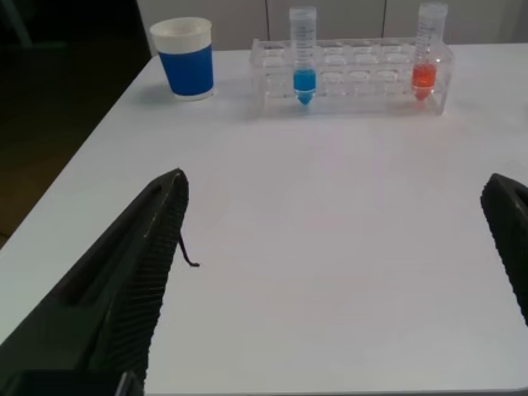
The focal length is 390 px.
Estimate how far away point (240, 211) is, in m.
0.37
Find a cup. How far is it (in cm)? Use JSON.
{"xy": [179, 34], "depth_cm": 47.5}
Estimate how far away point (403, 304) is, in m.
0.28
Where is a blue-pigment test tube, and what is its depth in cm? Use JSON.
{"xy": [300, 13], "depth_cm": 44.0}
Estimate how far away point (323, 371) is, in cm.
25.1
